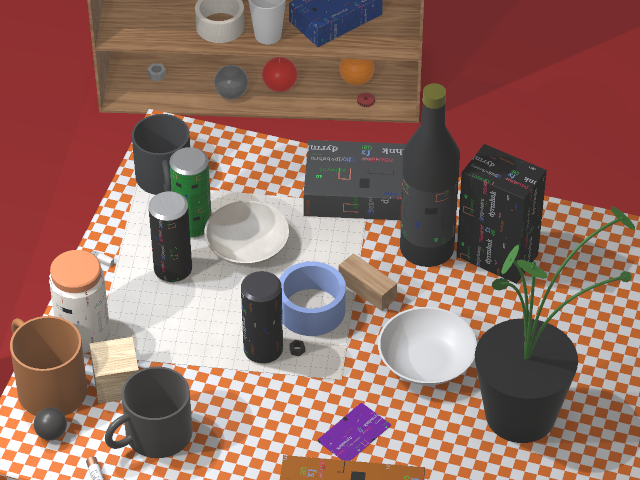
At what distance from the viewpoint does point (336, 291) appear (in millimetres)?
3075

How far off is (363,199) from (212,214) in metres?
0.212

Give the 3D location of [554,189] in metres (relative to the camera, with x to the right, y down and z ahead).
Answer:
(0.441, -0.095, 4.251)

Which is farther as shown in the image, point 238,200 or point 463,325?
point 238,200

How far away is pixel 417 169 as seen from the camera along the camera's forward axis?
117.94 inches

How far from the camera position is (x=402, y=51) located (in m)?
4.260

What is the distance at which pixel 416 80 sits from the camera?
14.576 feet

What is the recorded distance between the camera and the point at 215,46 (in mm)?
4271

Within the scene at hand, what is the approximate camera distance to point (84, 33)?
4.545 metres

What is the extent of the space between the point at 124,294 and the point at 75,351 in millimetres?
156

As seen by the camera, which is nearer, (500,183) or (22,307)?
(500,183)

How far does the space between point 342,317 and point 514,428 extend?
12.04 inches

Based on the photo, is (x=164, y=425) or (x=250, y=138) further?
(x=250, y=138)

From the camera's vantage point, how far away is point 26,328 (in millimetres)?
2940

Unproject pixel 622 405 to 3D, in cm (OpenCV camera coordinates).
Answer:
(39.7, 21.7, 296.6)

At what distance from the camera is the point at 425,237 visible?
10.125ft

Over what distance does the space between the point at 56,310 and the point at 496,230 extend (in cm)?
60.1
